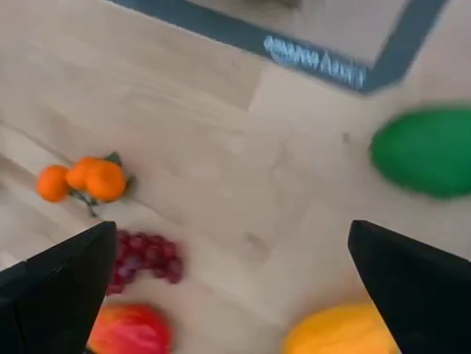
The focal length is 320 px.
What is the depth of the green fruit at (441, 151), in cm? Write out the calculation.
True size ~ 6.2 cm
Edge pixels: (441, 105), (441, 198)
Apparent size = 198 - 105 = 93 px
Depth = focal length * true size / apparent size = 320 * 6.2 / 93 = 21.3 cm
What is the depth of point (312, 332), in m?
0.270
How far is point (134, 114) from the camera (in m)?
0.356
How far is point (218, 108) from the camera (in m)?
0.318
